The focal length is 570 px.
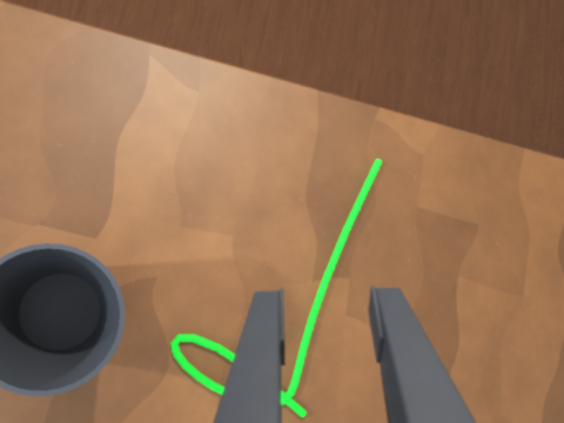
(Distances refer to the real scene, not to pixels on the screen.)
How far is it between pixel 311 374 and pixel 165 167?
0.20 m

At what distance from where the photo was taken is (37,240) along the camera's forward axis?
410mm

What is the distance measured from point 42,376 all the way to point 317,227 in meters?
0.23

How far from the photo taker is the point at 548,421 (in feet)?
1.68

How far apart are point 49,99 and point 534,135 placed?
5.123 ft

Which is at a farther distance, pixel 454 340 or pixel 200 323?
pixel 454 340

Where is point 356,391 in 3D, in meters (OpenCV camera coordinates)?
(0.061, 0.147, 0.464)

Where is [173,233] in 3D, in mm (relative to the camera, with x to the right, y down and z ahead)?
(-83, 17, 438)

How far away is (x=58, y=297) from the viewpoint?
1.332 feet

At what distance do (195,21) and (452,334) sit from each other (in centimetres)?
115.7

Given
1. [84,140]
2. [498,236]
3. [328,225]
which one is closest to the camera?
[84,140]

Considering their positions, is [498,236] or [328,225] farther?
[498,236]

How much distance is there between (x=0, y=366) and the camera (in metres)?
0.33

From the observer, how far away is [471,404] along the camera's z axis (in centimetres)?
49.2

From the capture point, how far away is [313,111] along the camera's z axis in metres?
0.48

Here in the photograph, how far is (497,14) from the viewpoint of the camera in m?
1.70

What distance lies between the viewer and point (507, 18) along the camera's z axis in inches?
67.07
